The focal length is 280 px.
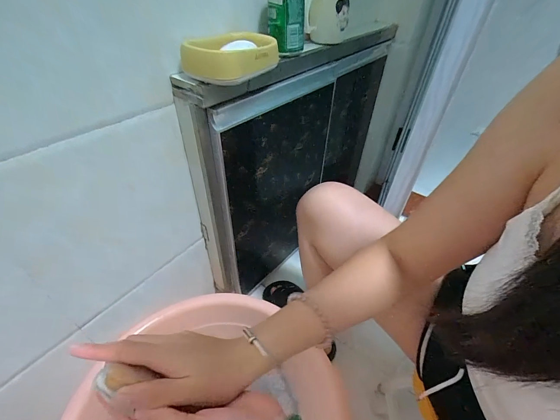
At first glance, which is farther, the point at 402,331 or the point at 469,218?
the point at 402,331

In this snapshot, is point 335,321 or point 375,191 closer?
point 335,321

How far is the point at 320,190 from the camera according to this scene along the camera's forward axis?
48.7 cm

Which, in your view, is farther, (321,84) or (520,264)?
(321,84)

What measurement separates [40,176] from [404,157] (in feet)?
3.654

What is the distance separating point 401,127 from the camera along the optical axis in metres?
1.048

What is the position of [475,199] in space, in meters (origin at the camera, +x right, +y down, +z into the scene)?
(0.175, -0.009, 0.249)

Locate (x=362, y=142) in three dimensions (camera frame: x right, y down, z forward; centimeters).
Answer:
(30.2, -24.7, 102.4)

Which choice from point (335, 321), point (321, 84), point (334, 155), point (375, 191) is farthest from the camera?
point (375, 191)

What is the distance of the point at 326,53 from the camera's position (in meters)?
0.586

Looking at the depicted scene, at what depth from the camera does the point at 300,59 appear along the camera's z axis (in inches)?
20.14

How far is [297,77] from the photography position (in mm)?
522

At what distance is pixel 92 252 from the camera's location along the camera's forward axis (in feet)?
1.392

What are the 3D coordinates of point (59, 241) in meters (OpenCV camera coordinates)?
(-0.293, 0.042, 0.373)

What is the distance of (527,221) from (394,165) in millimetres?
1013

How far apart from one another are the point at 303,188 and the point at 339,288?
39.8cm

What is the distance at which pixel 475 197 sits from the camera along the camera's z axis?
0.819ft

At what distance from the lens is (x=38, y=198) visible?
333 mm

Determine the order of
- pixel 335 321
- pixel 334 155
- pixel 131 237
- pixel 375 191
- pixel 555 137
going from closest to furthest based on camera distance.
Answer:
1. pixel 555 137
2. pixel 335 321
3. pixel 131 237
4. pixel 334 155
5. pixel 375 191

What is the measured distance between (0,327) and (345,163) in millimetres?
991

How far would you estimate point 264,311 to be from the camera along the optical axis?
2.029ft

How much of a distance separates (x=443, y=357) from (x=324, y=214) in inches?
11.06

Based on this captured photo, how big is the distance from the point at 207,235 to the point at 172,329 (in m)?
0.210
